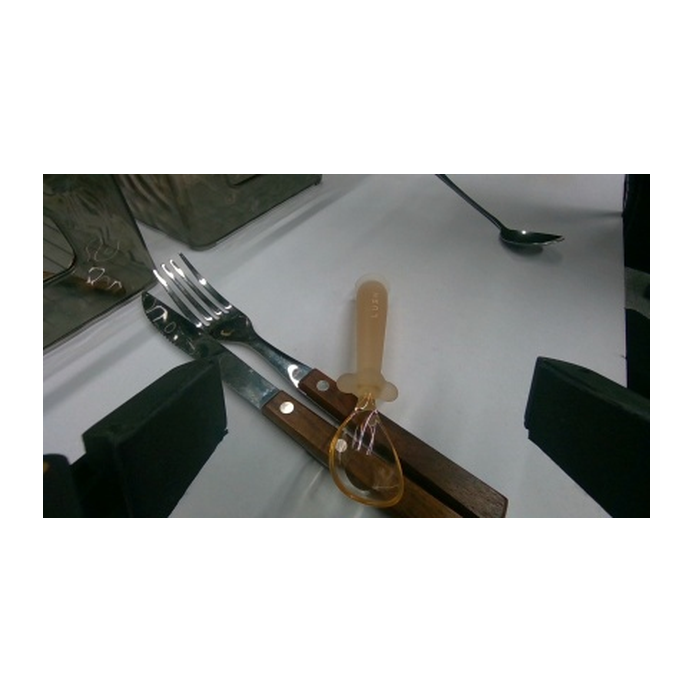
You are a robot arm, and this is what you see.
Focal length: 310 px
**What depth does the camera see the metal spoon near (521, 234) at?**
24.5 centimeters

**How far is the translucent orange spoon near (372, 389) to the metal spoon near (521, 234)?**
20.0 centimeters

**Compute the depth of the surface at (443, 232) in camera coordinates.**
25.6 centimeters

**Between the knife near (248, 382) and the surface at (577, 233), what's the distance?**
30.9 centimeters

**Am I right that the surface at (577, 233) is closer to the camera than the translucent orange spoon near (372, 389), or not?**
no

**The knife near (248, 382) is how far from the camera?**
14.4 centimeters

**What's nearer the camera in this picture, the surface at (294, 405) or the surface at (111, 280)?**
the surface at (294, 405)

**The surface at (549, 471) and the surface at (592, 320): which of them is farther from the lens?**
the surface at (592, 320)

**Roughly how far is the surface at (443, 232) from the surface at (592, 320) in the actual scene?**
12.5 centimeters

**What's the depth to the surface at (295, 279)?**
20.3 centimeters

